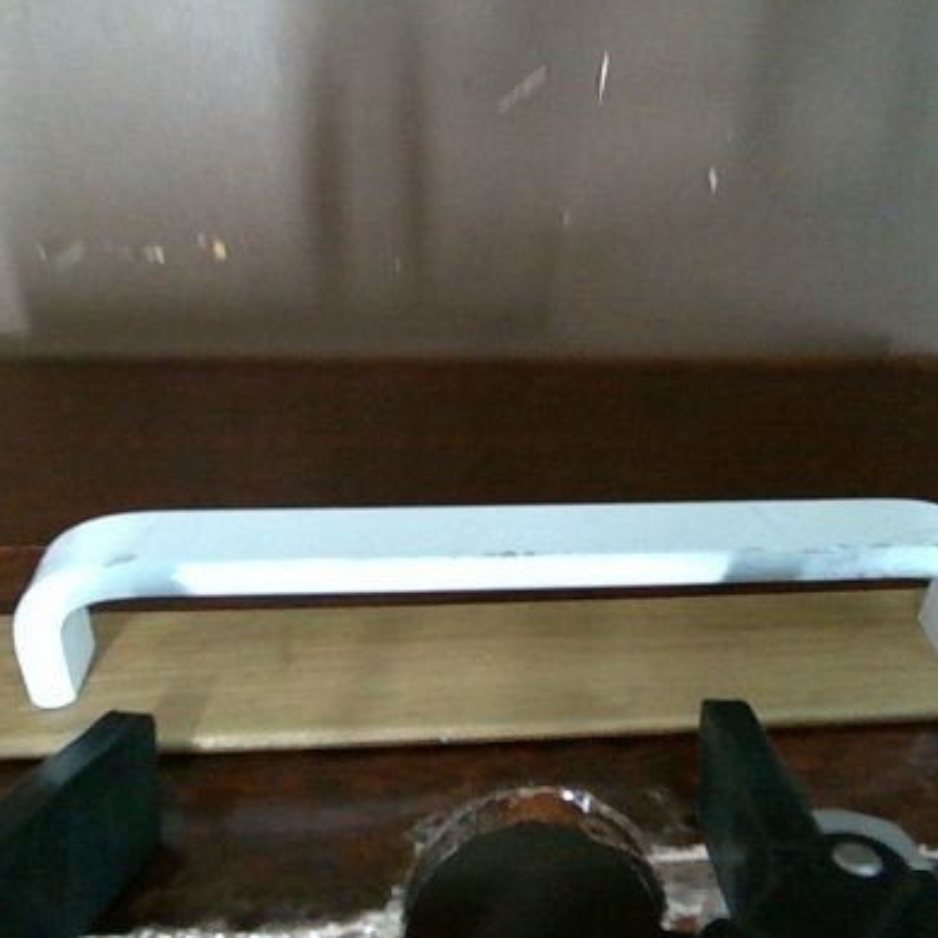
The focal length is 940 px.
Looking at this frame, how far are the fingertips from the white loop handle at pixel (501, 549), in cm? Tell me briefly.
The white loop handle at pixel (501, 549) lies roughly 3.5 cm from the fingertips.

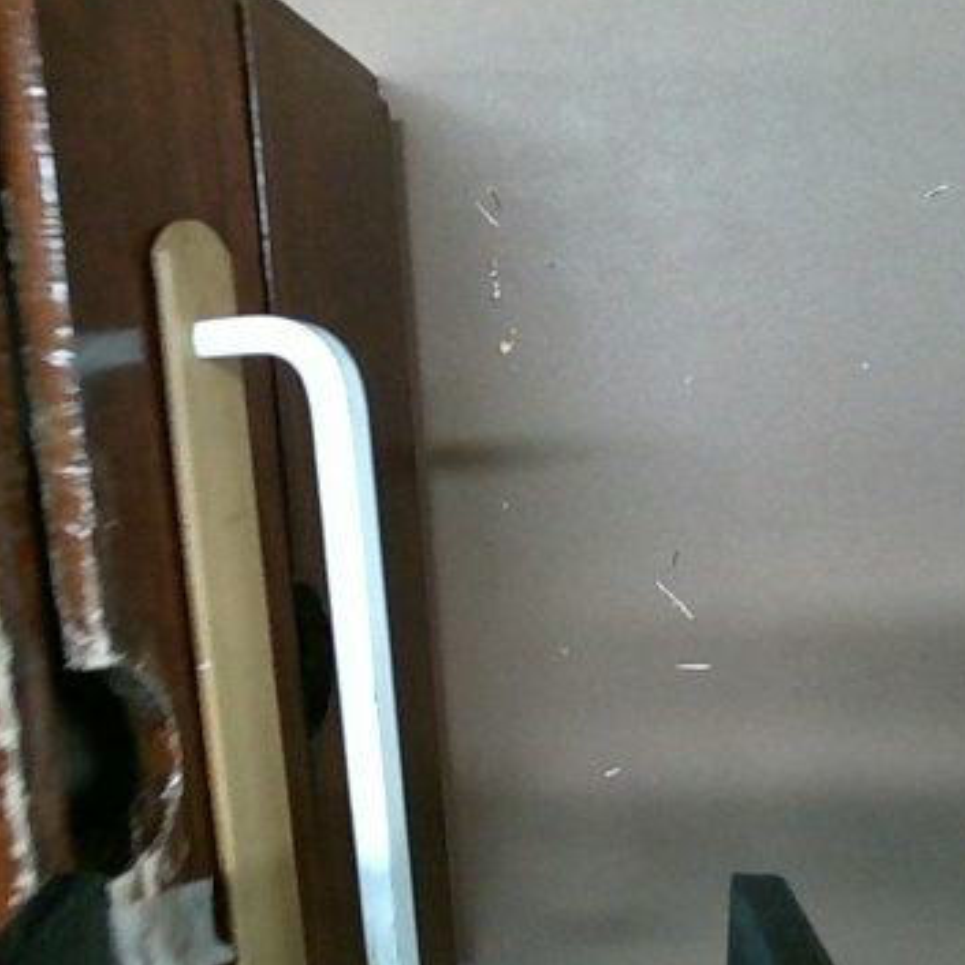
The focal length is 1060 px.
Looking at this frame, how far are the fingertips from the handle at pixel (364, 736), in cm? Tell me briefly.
The handle at pixel (364, 736) lies roughly 5.0 cm from the fingertips.

